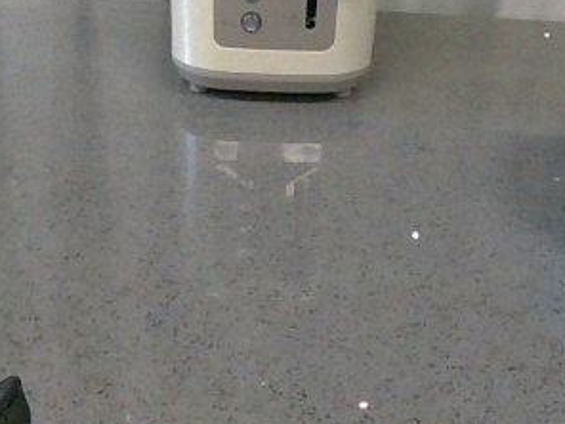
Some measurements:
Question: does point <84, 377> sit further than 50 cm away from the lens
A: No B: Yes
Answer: A

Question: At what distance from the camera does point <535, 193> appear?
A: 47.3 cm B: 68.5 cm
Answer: A

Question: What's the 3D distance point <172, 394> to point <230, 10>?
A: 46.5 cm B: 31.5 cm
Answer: B

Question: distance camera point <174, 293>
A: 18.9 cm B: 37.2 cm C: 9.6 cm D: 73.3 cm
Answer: B

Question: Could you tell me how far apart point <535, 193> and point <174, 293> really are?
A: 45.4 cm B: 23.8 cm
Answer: B

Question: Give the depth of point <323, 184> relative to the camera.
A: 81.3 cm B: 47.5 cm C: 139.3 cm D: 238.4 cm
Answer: B

